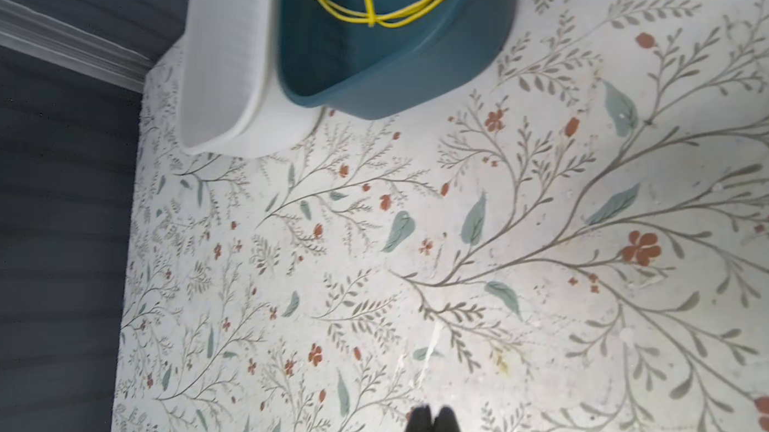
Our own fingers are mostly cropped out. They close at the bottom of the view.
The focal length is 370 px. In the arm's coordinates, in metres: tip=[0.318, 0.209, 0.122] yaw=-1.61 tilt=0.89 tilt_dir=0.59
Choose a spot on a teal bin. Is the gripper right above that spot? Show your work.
Teal bin: pixel (407, 73)
Spot straight below the gripper: (566, 365)
Error right in the picture ≈ -0.059 m
Error up in the picture ≈ 0.146 m
Picture right, in the arm's axes = (cos(yaw), sin(yaw)) = (cos(-1.61), sin(-1.61)) = (-0.039, -0.999)
Picture up, in the arm's axes = (-sin(yaw), cos(yaw)) = (0.999, -0.039)
Move = error right × picture right + error up × picture up = -0.059 × (-0.039, -0.999) + 0.146 × (0.999, -0.039) = (0.148, 0.053) m
Target = tip + move = (0.318, 0.209) + (0.148, 0.053) = (0.466, 0.262) m
Distance to move = √(0.148² + 0.053²) = 0.157 m
Lined up (within 0.02 m)? 0.157 ≥ 0.02, so no
